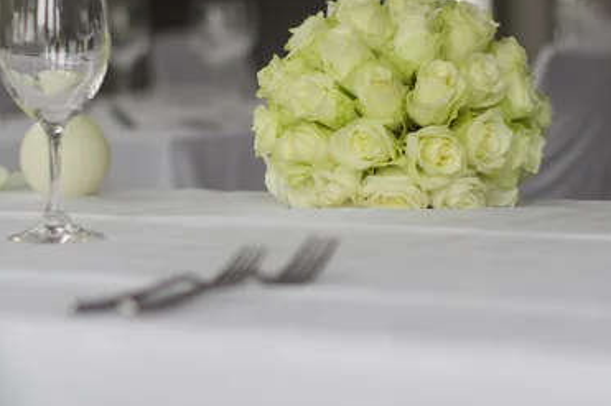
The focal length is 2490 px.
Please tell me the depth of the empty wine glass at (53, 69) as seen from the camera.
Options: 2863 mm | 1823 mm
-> 1823 mm
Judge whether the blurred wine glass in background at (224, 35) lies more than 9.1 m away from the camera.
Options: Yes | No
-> No
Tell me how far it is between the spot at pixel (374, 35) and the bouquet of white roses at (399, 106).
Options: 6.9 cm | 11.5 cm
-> 6.9 cm
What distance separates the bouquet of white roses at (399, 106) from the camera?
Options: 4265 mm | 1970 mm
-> 1970 mm
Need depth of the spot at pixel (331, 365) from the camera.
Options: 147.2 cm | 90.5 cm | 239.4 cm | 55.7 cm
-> 147.2 cm
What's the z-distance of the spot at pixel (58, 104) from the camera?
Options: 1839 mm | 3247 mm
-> 1839 mm
